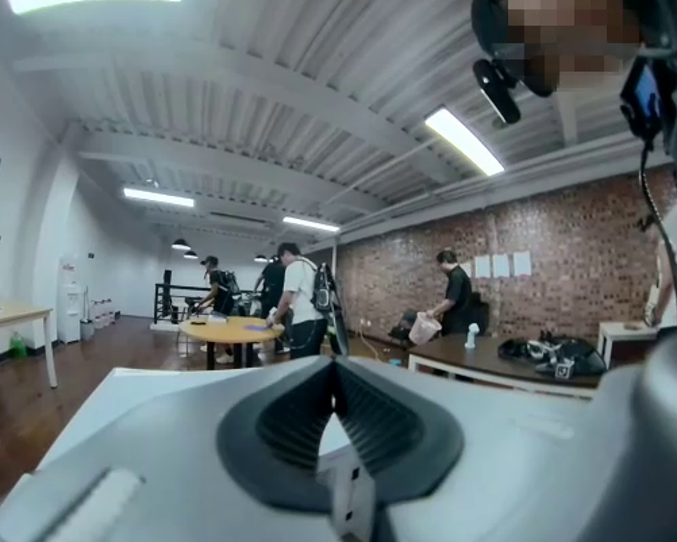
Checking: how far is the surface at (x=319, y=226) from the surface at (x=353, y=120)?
about 95 in
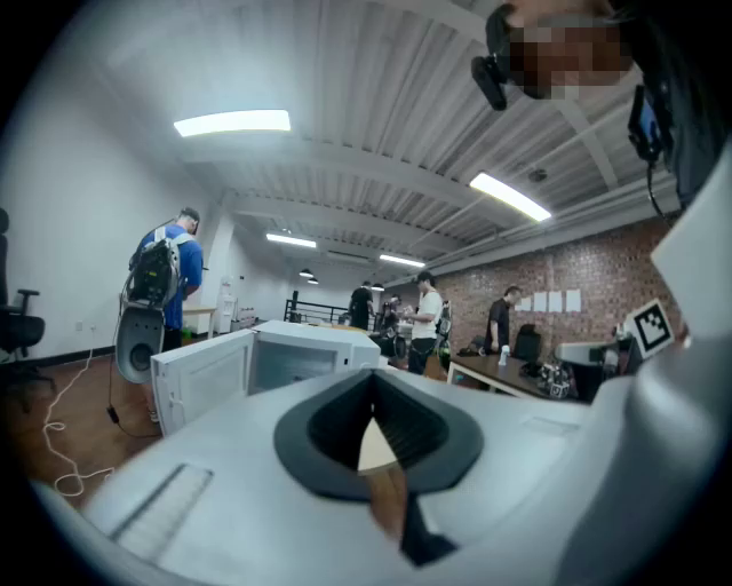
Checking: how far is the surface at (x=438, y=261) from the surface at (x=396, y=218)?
about 68 in
